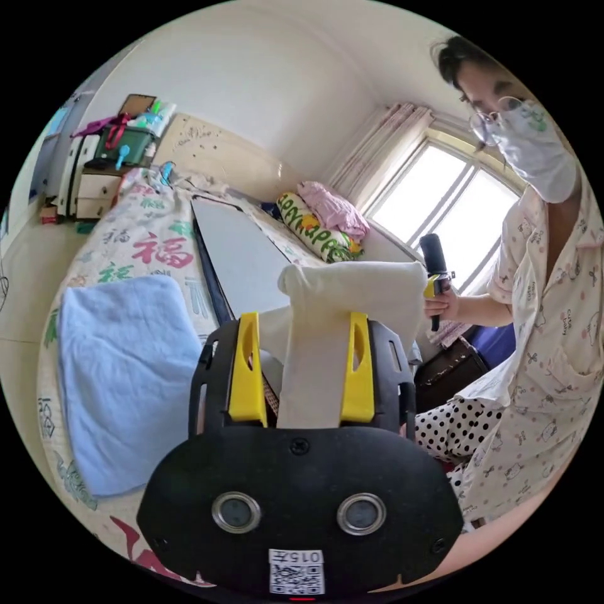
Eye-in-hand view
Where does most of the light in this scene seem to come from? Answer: Bright daylight comes in through the window, which looks almost white.
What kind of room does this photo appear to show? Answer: It appears to be a bedroom in a home.
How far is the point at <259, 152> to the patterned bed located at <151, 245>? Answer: 270 cm
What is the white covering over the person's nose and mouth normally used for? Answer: It is a face mask, used to help block germs or dust when breathing.
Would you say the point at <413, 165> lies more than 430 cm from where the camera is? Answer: no
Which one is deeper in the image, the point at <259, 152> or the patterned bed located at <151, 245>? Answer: I'd go with the point at <259, 152>.
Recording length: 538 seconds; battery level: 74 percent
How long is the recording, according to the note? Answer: 538 seconds
